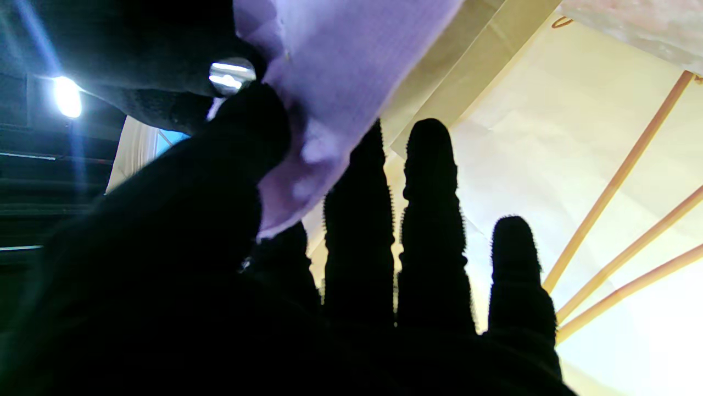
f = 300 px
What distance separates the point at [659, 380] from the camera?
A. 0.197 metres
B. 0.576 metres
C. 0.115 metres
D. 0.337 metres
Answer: D
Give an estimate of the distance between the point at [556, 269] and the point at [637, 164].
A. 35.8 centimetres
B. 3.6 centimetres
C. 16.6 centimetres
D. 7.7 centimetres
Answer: C
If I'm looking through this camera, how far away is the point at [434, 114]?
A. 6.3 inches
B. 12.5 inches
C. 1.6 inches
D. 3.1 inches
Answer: B
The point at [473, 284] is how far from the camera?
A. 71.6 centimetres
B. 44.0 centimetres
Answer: B
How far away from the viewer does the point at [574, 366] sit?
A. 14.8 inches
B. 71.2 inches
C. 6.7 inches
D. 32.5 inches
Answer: A
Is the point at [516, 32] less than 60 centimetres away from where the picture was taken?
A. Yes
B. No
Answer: A
